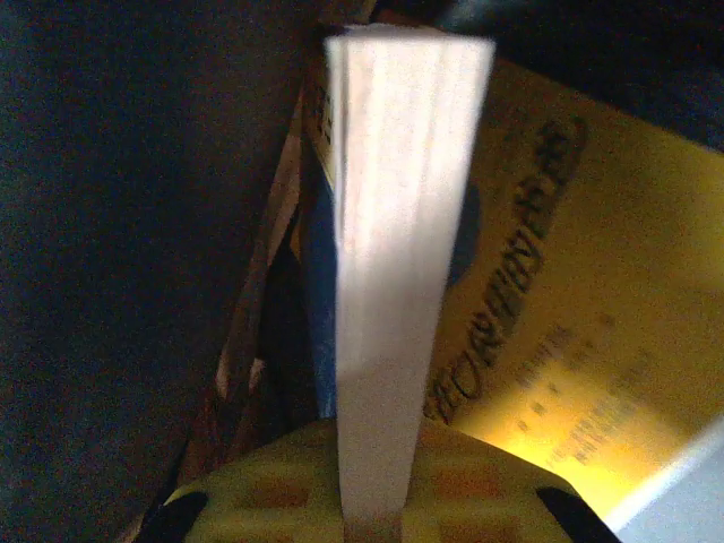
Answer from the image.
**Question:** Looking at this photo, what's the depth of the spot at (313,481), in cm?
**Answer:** about 6.7 centimeters

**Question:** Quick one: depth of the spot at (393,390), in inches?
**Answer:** about 2.2 inches

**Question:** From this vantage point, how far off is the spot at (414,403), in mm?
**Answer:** about 56 millimeters

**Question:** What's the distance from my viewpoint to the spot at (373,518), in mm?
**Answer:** about 61 millimeters

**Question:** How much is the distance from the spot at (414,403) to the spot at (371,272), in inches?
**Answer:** about 0.7 inches

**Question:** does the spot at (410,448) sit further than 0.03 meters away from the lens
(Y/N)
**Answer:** Y

